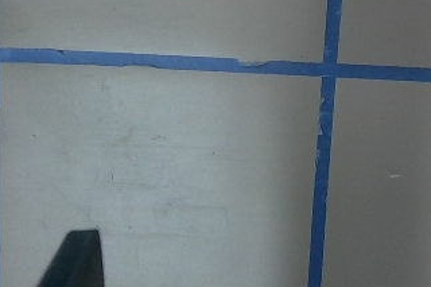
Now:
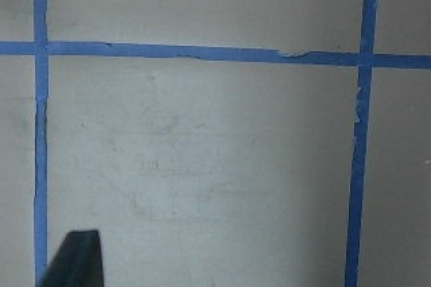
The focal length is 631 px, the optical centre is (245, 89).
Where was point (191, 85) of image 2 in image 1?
[148, 95]
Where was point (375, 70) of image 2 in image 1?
[339, 81]
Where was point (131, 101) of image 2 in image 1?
[85, 111]
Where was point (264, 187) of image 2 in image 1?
[224, 202]
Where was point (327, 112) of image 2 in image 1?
[290, 124]
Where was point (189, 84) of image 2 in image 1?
[145, 93]
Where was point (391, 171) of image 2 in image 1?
[355, 186]
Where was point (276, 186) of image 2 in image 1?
[236, 201]
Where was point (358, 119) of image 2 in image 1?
[322, 131]
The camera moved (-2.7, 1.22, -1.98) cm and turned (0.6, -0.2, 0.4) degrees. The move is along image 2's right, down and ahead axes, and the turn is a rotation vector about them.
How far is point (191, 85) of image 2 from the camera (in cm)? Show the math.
In image 1: (148, 95)
Lens distortion: small
With the camera's turn undone = (148, 95) rotated by (-0.6, 0.2, -0.4) degrees = (150, 102)
Disparity in x = 150 - 191 = -41 px
Pixels from centre = 150 - 245 = -95 px
Depth = (focal length * move right - pixels from centre * move ahead) / disparity = (631 * (-2.7) - (-95) * (-1.98)) / (-41) = (-1703.7 - 188.1) / (-41) = -1891.8 / (-41) = 46.1 cm
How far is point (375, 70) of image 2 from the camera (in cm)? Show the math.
In image 1: (339, 81)
Lens distortion: small
With the camera's turn undone = (339, 81) rotated by (-0.6, 0.2, -0.4) degrees = (341, 87)
Disparity in x = 341 - 375 = -34 px
Pixels from centre = 341 - 245 = 96 px
Depth = (focal length * move right - pixels from centre * move ahead) / disparity = (631 * (-2.7) - 96 * (-1.98)) / (-34) = (-1703.7 - (-190.08)) / (-34) = -1513.62 / (-34) = 44.5 cm
